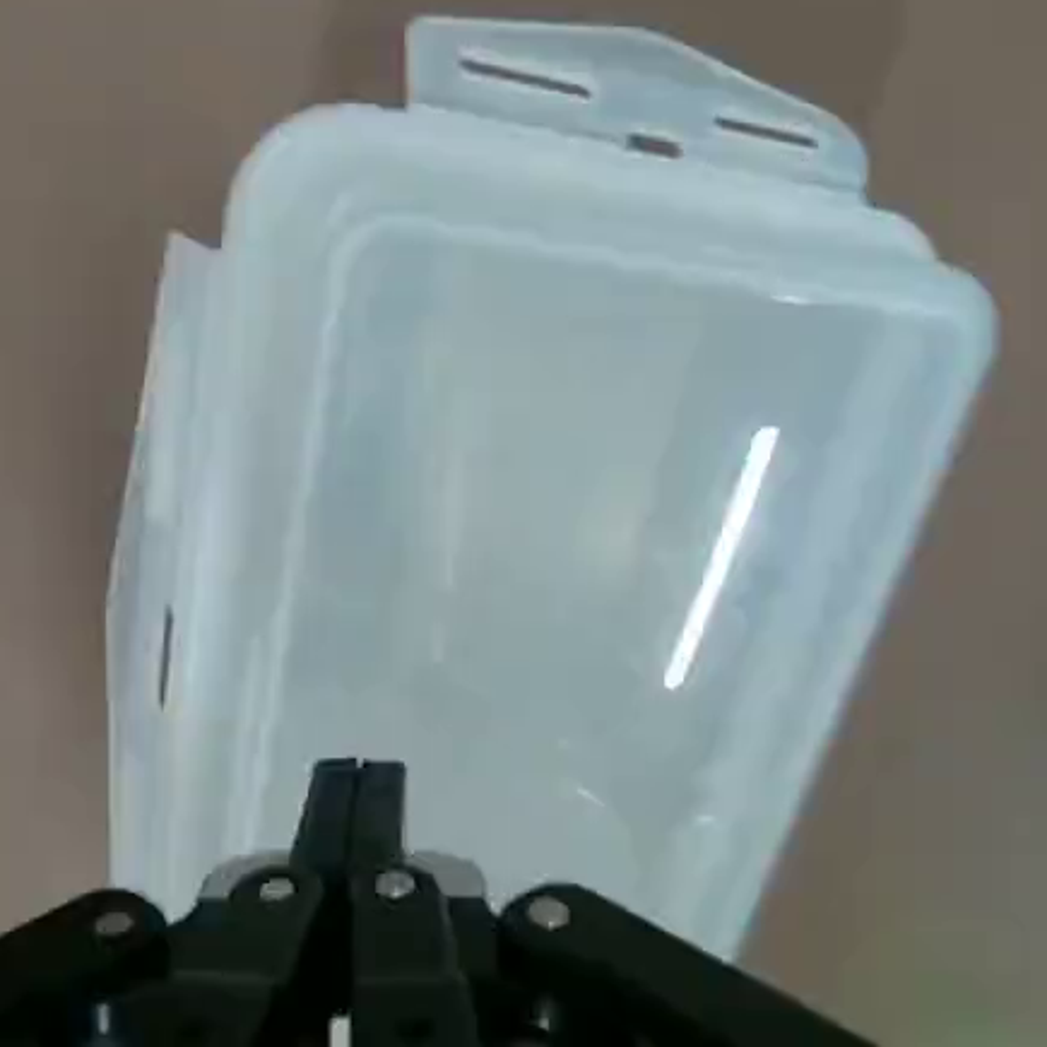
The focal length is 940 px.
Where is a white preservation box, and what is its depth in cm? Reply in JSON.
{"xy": [545, 439], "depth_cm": 28.8}
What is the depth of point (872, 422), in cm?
21.5
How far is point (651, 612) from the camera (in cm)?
30.9
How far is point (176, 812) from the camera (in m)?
0.233
